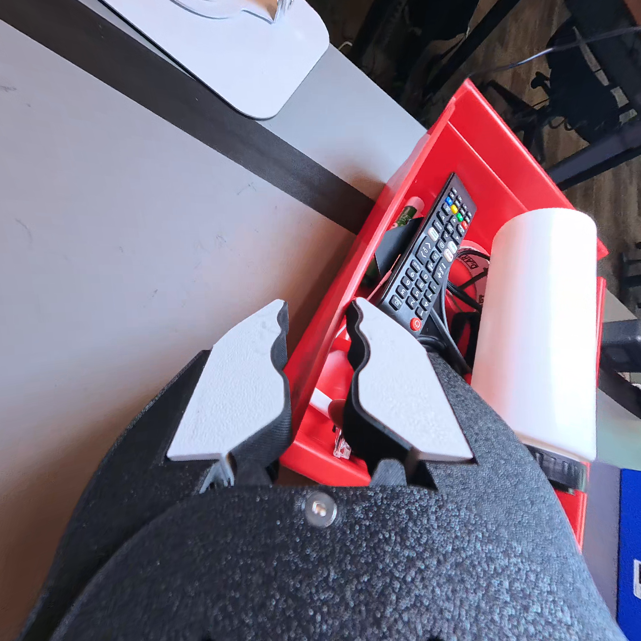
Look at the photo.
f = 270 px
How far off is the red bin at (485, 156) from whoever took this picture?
about 232 mm
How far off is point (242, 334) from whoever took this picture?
about 101 mm
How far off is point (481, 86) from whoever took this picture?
about 1744 mm
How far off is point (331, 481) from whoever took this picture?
about 162 mm
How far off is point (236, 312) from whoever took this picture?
about 205 mm
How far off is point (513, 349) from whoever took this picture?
about 181 mm
